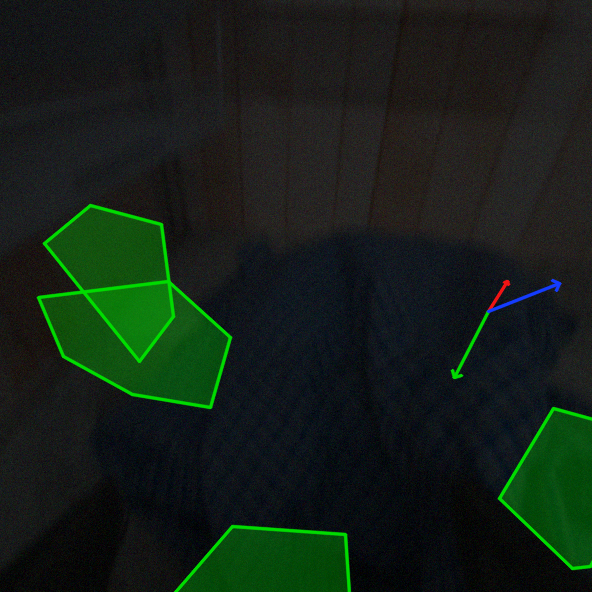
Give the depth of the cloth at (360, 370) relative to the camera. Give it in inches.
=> 6
